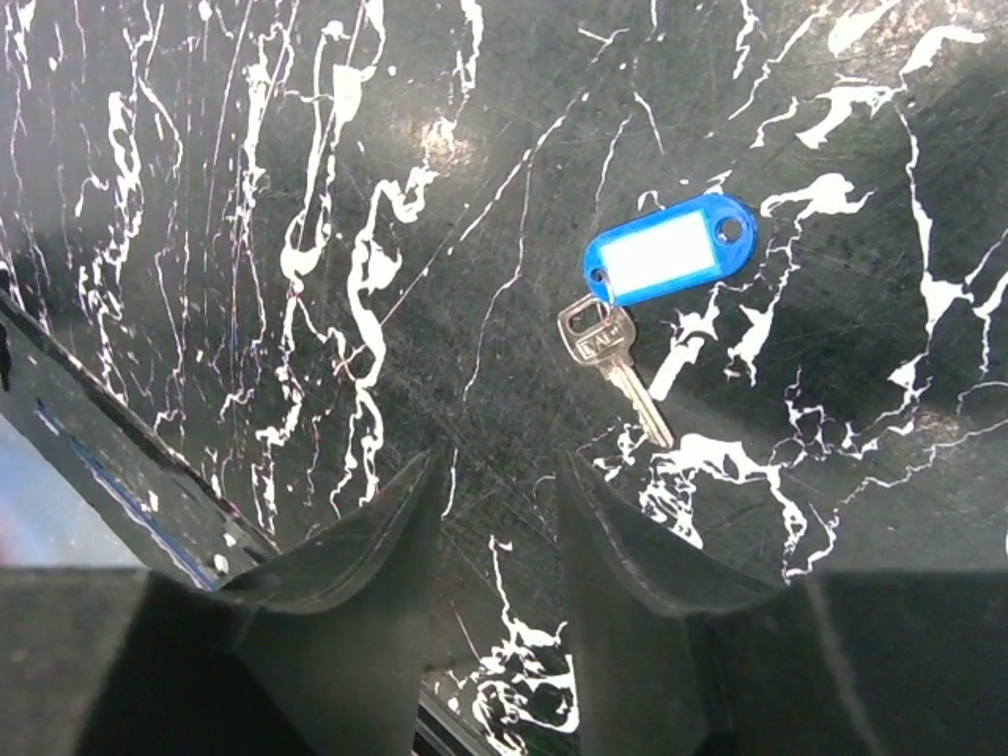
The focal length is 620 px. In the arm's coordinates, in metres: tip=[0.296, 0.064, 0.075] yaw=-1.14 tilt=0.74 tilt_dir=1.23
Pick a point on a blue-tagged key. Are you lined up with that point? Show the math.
Blue-tagged key: pixel (695, 243)
Spot straight below the gripper: (605, 387)
Offset right in the picture: about 0.025 m
Offset up in the picture: about 0.048 m
Picture right, in the arm's axes = (cos(yaw), sin(yaw)) = (cos(-1.14), sin(-1.14)) = (0.418, -0.909)
Picture up, in the arm's axes = (-sin(yaw), cos(yaw)) = (0.909, 0.418)
Move = offset right * picture right + offset up * picture up = 0.025 * (0.418, -0.909) + 0.048 * (0.909, 0.418) = (0.054, -0.003) m
New position = tip + move = (0.296, 0.064) + (0.054, -0.003) = (0.350, 0.061) m
Length of the move = sqrt(0.054^2 + (-0.003)^2) = 0.054 m
Lined up (within 0.02 m)? 0.054 >= 0.02, so no
